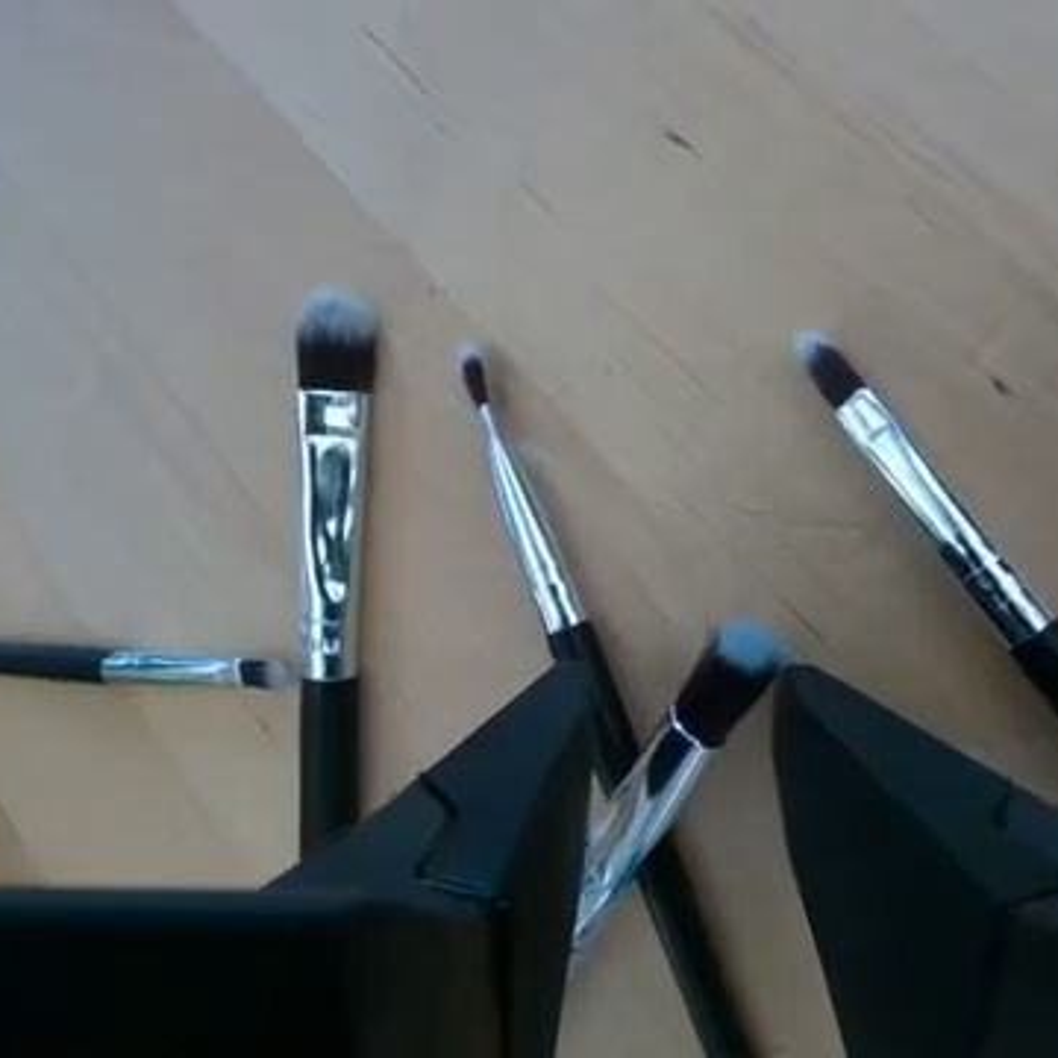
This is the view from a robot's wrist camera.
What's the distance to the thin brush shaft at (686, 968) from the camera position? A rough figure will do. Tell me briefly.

4 inches, roughly.

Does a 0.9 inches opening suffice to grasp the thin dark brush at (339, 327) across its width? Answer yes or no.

Yes

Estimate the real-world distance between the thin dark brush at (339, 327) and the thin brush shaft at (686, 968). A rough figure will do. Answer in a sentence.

It comes to 4 inches.

